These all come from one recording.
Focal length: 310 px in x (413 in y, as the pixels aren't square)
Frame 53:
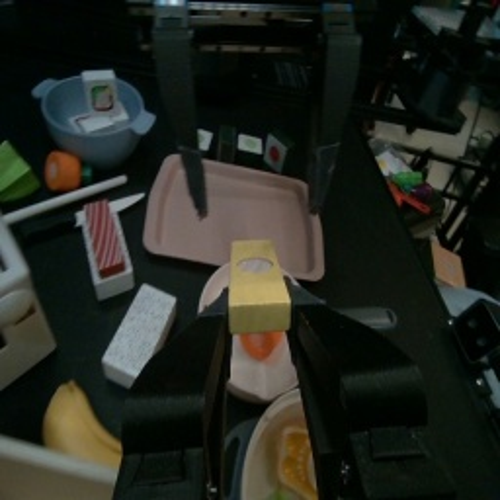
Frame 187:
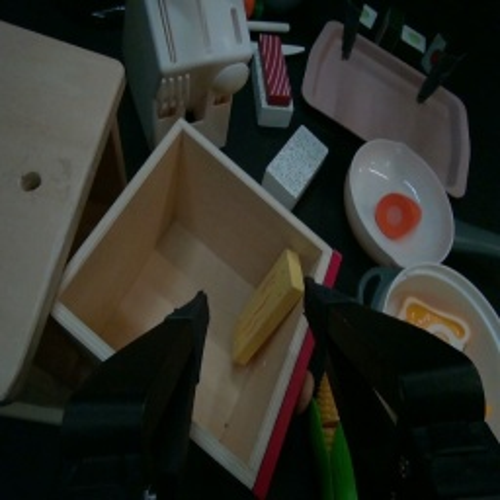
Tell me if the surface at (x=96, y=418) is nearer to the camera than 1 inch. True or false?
False

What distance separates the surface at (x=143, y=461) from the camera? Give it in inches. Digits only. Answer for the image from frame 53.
2.7

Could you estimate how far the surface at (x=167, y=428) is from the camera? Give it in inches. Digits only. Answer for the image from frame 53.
2.7

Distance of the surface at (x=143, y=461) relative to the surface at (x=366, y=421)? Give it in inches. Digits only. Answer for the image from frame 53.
2.0

